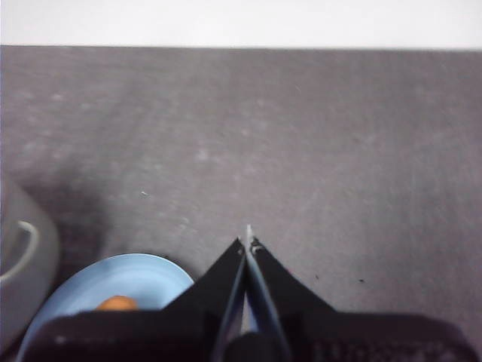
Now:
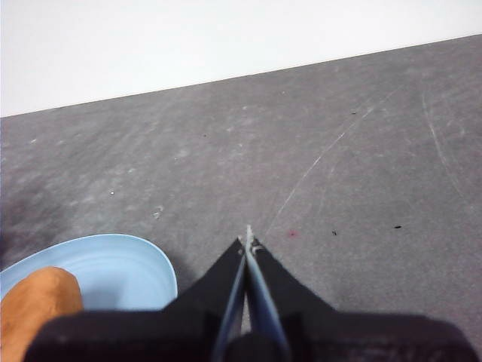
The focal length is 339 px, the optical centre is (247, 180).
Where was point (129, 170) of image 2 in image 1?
[156, 166]
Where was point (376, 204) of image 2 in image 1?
[352, 256]
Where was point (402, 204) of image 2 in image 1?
[371, 261]
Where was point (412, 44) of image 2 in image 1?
[432, 45]
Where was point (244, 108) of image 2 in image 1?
[260, 103]
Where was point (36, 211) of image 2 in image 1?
[79, 199]
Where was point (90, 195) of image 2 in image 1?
[125, 191]
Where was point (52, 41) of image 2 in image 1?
out of view
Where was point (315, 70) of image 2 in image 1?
[333, 60]
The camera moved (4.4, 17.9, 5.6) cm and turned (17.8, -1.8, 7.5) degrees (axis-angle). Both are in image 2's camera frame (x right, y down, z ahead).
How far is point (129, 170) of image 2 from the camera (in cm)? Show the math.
In image 1: (156, 166)
Lens distortion: small
Without the rotation = (156, 166) rotated by (-17.8, 1.8, -7.5) degrees = (170, 285)
Disparity in y = 285 - 170 = 115 px
Pixels from centre = 285 - 180 = 105 px
Depth = (focal length · move down - pixels from centre · move ahead) / disparity = (339 · 17.9 - 105 · 5.6) / 115 = (6068.1 - 588) / 115 = 5480.1 / 115 = 47.7 cm
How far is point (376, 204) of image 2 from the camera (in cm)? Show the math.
In image 1: (352, 256)
Lens distortion: small
Without the rotation = (352, 256) rotated by (-17.8, 1.8, -7.5) degrees = (396, 362)
Disparity in y = 362 - 204 = 158 px
Pixels from centre = 362 - 180 = 182 px
Depth = (focal length · move down - pixels from centre · move ahead) / disparity = (339 · 17.9 - 182 · 5.6) / 158 = (6068.1 - 1019.2) / 158 = 5048.9 / 158 = 32.0 cm
